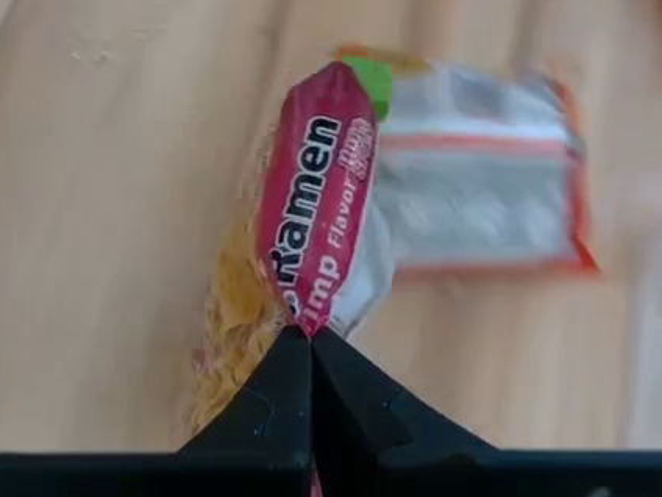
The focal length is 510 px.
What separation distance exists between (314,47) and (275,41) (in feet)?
0.075

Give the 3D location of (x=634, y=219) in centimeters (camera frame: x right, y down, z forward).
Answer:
(18.1, -1.7, 33.0)

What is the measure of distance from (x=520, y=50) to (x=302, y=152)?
10.63 inches

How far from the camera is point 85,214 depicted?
0.234 meters

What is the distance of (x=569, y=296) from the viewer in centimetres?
30.4

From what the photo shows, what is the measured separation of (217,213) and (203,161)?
0.095ft

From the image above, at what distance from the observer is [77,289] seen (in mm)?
225

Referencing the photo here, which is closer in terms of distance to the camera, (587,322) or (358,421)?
(358,421)

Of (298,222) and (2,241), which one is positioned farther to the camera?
(2,241)

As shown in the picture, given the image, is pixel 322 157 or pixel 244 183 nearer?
pixel 322 157

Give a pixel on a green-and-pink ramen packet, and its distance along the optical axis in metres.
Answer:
[305,230], 0.113 metres

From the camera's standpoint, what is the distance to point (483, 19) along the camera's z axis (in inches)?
13.20

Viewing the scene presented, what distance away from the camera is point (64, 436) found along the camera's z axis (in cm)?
20.9

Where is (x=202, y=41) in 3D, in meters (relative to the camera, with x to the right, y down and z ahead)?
(-0.072, -0.115, 0.275)

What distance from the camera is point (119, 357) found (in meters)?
0.224

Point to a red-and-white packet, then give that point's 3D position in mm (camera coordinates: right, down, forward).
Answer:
[478,193], at (70, -27, 256)

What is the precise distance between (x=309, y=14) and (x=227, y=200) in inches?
4.99

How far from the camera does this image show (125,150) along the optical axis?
248 millimetres

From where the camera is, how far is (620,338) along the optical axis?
0.306 meters
